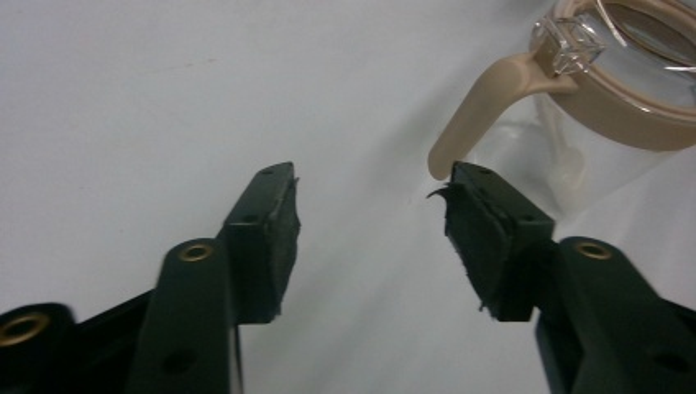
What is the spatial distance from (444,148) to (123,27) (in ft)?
0.73

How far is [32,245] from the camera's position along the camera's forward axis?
164mm

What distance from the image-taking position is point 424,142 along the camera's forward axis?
223 mm

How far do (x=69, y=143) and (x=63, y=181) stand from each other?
0.02 metres

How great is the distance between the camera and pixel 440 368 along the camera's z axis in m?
0.16

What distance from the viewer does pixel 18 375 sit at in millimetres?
52

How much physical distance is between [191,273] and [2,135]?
19.9cm

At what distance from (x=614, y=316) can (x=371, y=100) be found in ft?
0.65

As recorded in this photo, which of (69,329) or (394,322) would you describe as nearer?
(69,329)

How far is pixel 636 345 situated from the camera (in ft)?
0.17

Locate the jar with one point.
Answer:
[622,99]

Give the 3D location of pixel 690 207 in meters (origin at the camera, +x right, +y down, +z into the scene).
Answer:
(0.220, 0.007, 0.228)

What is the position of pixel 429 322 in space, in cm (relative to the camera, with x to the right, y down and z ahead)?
(3.9, 6.1, 17.2)

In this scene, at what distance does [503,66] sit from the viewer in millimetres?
136

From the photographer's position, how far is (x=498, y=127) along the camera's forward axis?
0.782ft

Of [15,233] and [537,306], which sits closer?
[537,306]

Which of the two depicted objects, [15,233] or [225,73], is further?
[225,73]

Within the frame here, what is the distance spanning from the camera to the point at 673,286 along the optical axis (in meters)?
0.20
